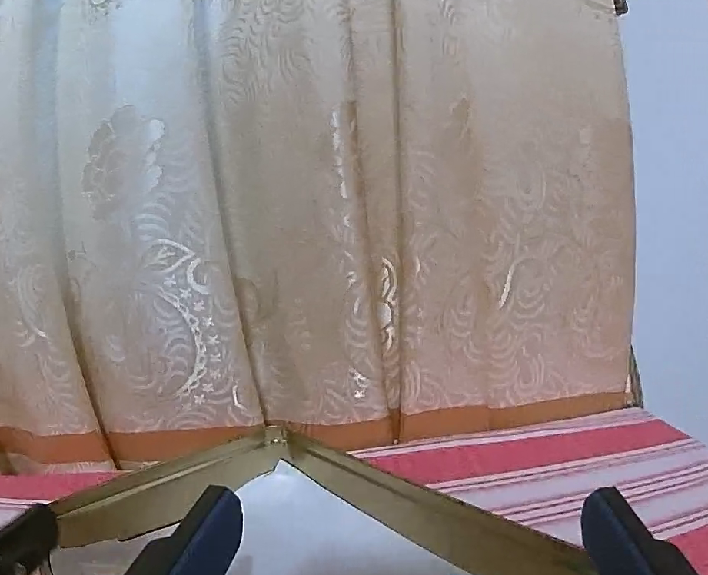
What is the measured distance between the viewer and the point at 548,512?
10.85 inches

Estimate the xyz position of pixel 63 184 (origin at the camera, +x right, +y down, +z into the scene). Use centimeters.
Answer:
(-25.7, -10.0, 35.5)

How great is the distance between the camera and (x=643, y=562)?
64mm

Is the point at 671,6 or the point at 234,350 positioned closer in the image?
the point at 234,350

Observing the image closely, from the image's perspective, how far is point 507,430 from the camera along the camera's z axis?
1.347 feet

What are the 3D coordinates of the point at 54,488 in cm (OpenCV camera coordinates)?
(-28.0, 16.7, 34.0)

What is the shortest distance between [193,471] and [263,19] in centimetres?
36.1

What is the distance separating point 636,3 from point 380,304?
1.688 ft

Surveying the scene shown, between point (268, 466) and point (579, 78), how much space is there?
1.348 feet

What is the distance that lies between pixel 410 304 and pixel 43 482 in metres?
0.381

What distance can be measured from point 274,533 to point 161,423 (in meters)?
0.167

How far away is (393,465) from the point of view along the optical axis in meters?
0.368

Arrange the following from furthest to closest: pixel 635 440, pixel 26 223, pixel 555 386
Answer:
1. pixel 555 386
2. pixel 635 440
3. pixel 26 223

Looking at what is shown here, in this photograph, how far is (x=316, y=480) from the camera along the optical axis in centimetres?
31.5

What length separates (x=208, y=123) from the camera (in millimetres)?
355

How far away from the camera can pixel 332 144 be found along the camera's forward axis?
0.353 metres

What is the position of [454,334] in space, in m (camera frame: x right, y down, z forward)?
(0.084, 0.039, 0.386)

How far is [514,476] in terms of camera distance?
33.0 cm

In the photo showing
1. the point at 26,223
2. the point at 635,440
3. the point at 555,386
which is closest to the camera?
the point at 26,223

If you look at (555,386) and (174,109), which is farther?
(555,386)

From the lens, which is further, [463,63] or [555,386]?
[555,386]

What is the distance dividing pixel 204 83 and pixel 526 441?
410 millimetres

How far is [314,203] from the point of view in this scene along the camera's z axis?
366 millimetres
